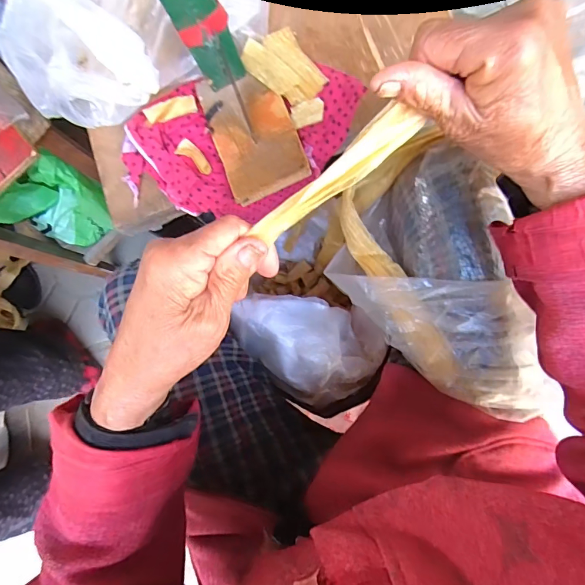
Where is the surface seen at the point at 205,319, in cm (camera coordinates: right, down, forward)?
(-4.6, 1.4, 20.5)

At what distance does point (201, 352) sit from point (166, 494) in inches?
4.89

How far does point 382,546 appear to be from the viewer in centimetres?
22.3

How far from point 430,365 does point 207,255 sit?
0.814 ft

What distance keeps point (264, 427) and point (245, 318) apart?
0.390 ft

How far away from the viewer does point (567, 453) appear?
27.1 cm

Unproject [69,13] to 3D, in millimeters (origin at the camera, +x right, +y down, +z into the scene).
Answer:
(-163, -204, 282)

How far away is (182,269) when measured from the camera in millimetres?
201

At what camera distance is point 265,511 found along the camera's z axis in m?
0.360

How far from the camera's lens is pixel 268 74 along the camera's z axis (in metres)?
0.379

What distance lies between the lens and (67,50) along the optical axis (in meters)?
0.301

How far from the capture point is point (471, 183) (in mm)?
328

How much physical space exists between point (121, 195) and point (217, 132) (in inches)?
4.92

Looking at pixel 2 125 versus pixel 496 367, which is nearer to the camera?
pixel 496 367

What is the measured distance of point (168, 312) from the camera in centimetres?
20.1

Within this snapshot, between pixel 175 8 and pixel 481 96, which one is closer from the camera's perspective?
pixel 481 96

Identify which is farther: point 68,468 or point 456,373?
point 456,373

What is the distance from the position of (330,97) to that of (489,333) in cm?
26.9

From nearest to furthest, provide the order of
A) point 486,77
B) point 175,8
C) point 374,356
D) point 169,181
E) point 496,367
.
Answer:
point 486,77
point 175,8
point 496,367
point 169,181
point 374,356

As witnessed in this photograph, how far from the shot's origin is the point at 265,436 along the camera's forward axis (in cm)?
41.0

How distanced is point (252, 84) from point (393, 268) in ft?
0.753

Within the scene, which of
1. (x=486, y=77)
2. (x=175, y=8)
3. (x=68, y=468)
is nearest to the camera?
(x=486, y=77)

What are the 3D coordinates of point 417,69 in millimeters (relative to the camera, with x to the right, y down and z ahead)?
(62, -110, 190)
